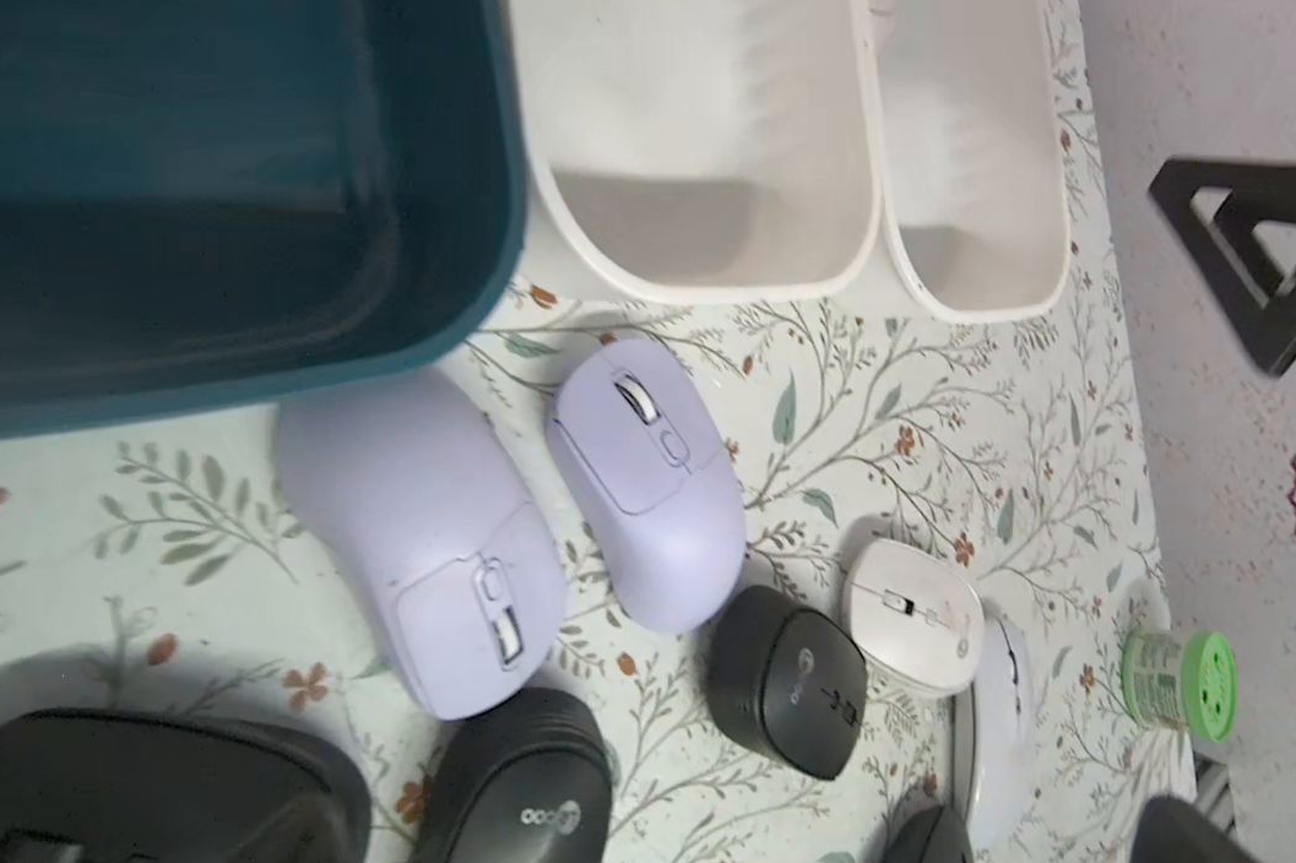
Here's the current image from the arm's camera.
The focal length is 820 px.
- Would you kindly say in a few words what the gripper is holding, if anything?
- Nothing that can be seen
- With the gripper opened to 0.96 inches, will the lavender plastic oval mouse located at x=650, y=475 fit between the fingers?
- No
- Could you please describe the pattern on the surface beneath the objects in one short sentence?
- It has a botanical pattern of thin branches, green leaves and small reddish-brown flowers.
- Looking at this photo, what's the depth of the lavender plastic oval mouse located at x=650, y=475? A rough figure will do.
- 12 inches
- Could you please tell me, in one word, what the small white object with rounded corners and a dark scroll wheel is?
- Mouse
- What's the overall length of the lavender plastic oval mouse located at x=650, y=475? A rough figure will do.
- 4 inches
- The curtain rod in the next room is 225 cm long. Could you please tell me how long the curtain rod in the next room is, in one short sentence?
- The curtain rod in the next room is 225 cm long.
